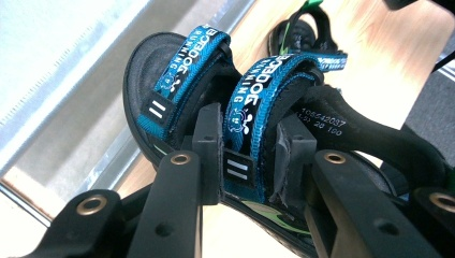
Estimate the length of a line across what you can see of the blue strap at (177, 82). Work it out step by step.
Actual size ≈ 6.6 cm
Endpoints: (146, 131), (213, 29)
Apparent size = √((213 - 146)² + (131 - 29)²) = 122 px
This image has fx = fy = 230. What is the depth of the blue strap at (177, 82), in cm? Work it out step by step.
Depth = focal length × actual size / apparent size = 230 × 6.6 / 122 = 12.4 cm
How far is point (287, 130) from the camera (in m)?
0.092
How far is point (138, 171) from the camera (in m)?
0.325
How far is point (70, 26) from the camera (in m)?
0.160
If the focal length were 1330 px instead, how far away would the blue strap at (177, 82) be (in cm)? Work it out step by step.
Depth = focal length × actual size / apparent size = 1330 × 6.6 / 122 = 72.0 cm
